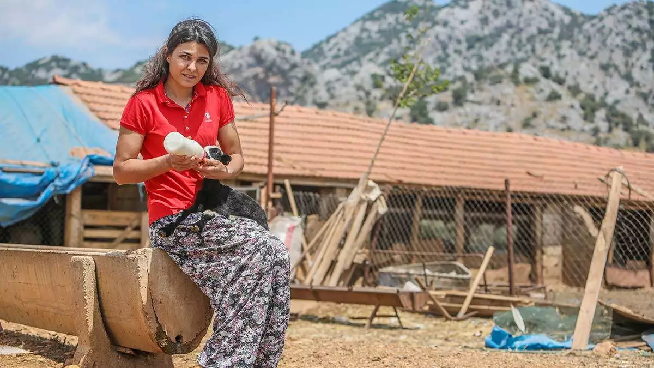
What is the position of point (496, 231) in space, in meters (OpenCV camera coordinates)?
(4.55, 1.29, 17.48)

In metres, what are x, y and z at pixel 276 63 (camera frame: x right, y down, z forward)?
(-4.24, -10.02, 54.16)

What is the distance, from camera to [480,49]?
224 ft

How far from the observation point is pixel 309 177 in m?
12.9

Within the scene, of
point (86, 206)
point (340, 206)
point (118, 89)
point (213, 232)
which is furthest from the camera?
point (118, 89)

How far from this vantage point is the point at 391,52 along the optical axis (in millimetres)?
75562

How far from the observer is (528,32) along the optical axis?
69.9 m

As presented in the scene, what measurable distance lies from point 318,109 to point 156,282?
547 inches

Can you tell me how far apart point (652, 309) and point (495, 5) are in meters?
76.9

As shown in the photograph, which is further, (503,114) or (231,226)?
(503,114)

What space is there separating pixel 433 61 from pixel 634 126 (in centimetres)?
3059

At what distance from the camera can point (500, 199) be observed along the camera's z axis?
1240 centimetres

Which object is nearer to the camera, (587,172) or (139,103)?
(139,103)

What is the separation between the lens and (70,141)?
457 inches

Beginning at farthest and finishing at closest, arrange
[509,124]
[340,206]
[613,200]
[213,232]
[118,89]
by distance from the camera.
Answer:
[509,124] > [118,89] > [340,206] > [613,200] > [213,232]

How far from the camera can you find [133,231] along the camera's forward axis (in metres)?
11.4

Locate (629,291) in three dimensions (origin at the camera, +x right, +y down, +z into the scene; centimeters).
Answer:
(652, 231, 1401)

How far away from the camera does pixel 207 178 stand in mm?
3250

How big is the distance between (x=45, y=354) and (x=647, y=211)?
10494 mm

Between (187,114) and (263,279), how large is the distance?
92 cm

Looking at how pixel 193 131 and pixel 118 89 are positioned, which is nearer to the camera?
pixel 193 131

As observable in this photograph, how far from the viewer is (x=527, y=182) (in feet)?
50.0

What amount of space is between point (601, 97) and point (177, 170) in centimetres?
4977
